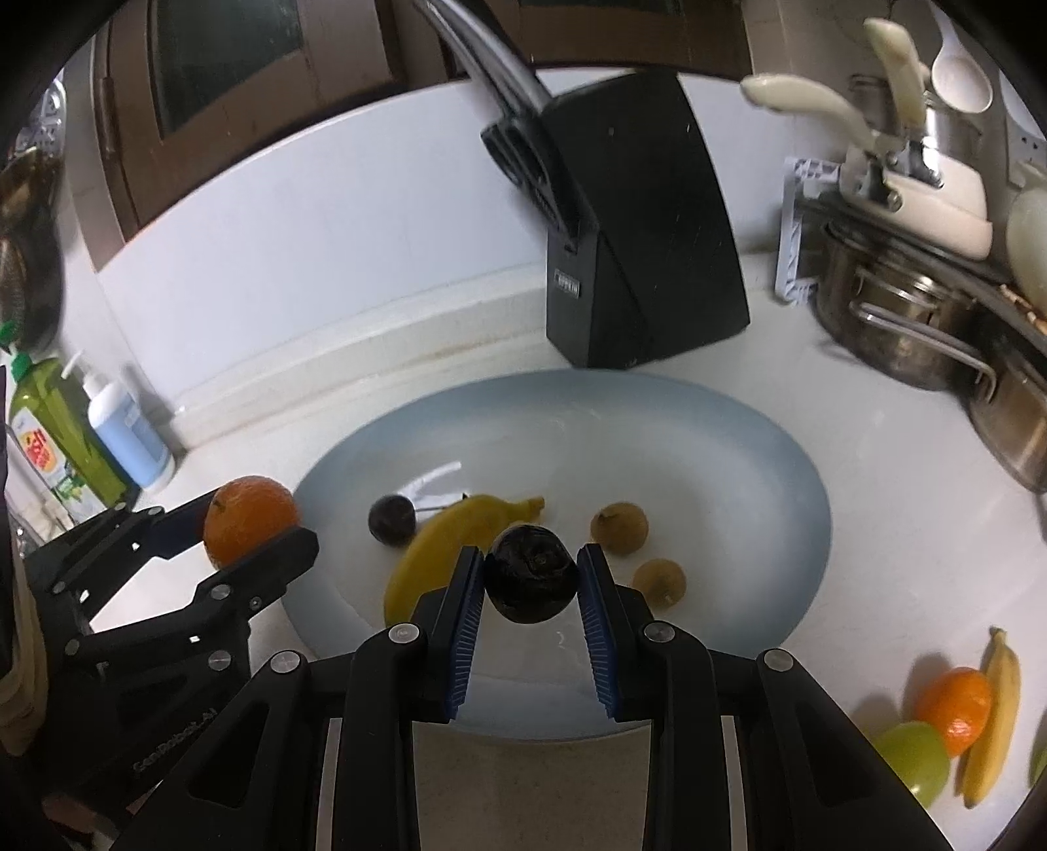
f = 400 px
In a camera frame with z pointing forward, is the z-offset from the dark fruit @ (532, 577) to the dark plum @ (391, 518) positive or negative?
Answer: positive
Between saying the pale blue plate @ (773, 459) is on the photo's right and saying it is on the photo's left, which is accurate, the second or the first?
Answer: the first
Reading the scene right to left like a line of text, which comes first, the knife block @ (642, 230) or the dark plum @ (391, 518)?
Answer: the knife block
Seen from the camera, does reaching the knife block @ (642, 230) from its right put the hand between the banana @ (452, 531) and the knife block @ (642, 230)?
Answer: no
